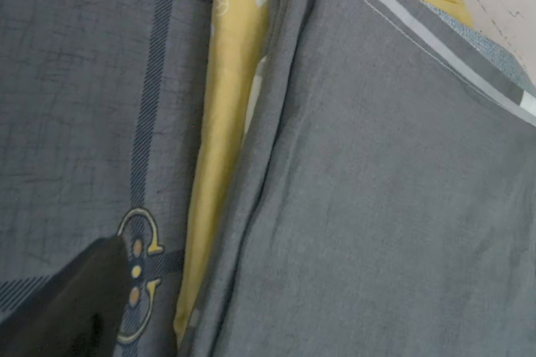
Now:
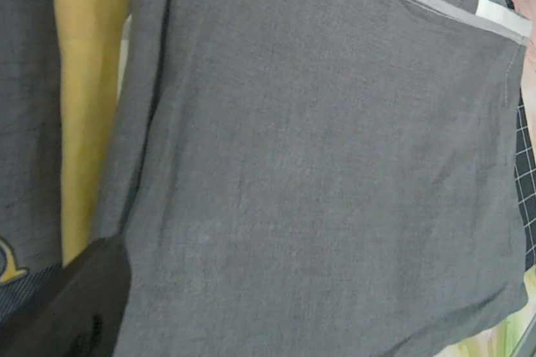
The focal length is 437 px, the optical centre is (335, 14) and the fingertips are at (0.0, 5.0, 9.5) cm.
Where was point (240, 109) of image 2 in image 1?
[334, 148]
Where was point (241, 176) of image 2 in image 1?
[330, 204]
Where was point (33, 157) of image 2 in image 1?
[177, 157]
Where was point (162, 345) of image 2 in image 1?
[265, 331]
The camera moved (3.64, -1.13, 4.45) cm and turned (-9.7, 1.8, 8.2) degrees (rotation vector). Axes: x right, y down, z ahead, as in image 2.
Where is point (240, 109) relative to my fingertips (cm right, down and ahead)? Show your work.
In image 1: (334, 148)
Lens distortion: small
Without the rotation = (334, 148) rotated by (9.7, -1.8, -8.2) degrees = (334, 70)
Shift in x = 334 − 240 = 94 px
Pixels from centre = 334 − 335 = -1 px
Depth = (focal length × move right − pixels from centre × move ahead) / shift = (437 × 3.64 − (-1) × 4.45) / 94 = (1590.68 − (-4.45)) / 94 = 1595.13 / 94 = 17.0 cm
Right of the camera ≈ -3.7 cm
Down from the camera ≈ 3.4 cm
Offset = (right, down, depth) − fingertips = (-3.7, 3.4, 17.0) − (0.0, 5.0, 9.5) = (-3.7, -1.6, 7.5) cm
Between the fingers? no
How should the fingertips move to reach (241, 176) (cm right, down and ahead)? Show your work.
In image 1: (330, 204)
Lens distortion: small
Without the rotation = (330, 204) rotated by (9.7, -1.8, -8.2) degrees = (337, 121)
Shift in x = 337 − 241 = 96 px
Pixels from centre = 337 − 335 = 2 px
Depth = (focal length × move right − pixels from centre × move ahead) / shift = (437 × 3.64 − 2 × 4.45) / 96 = (1590.68 − 8.9) / 96 = 1581.78 / 96 = 16.5 cm
Right of the camera ≈ -3.6 cm
Down from the camera ≈ 5.7 cm
Offset = (right, down, depth) − fingertips = (-3.6, 5.7, 16.5) − (0.0, 5.0, 9.5) = (-3.6, 0.7, 7.0) cm
Between the fingers? no
